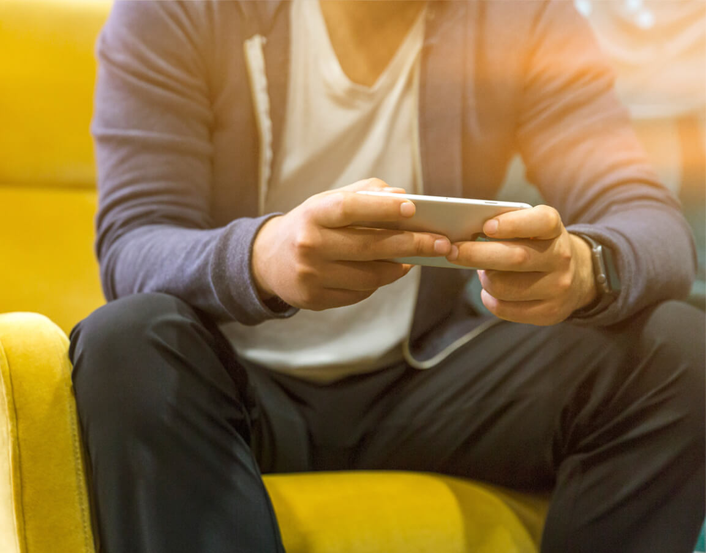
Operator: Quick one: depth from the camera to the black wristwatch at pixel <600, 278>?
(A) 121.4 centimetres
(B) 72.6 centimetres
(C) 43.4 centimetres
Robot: B
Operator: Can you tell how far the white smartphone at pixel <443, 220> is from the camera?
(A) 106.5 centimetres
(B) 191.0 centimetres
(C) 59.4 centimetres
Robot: C
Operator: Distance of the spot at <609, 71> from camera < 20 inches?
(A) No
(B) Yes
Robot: A
